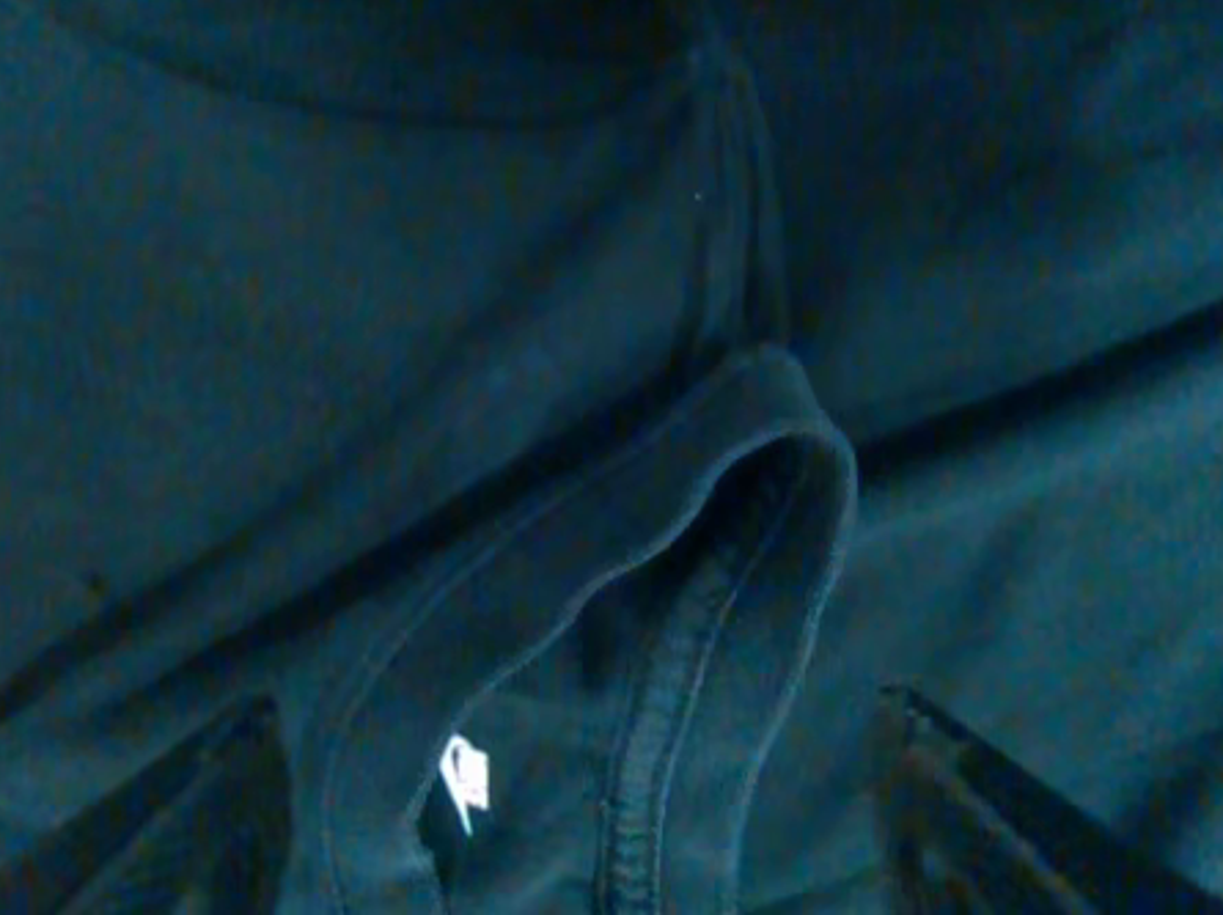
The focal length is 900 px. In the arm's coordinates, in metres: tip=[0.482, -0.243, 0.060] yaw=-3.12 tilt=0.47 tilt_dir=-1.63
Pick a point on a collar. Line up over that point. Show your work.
Collar: pixel (748, 520)
Where the gripper would land: (566, 636)
Error right in the picture ≈ 0.028 m
Error up in the picture ≈ 0.018 m
Picture right, in the arm's axes = (cos(yaw), sin(yaw)) = (cos(-3.12), sin(-3.12)) = (-1.000, -0.022)
Picture up, in the arm's axes = (-sin(yaw), cos(yaw)) = (0.022, -1.000)
Move = error right · picture right + error up · picture up = 0.028 · (-1.000, -0.022) + 0.018 · (0.022, -1.000) = (-0.028, -0.019) m
New position = tip + move = (0.482, -0.243) + (-0.028, -0.019) = (0.454, -0.262) m
Distance to move = √((-0.028)² + (-0.019)²) = 0.034 m
Already lined up (within 0.02 m)? 0.034 ≥ 0.02, so no
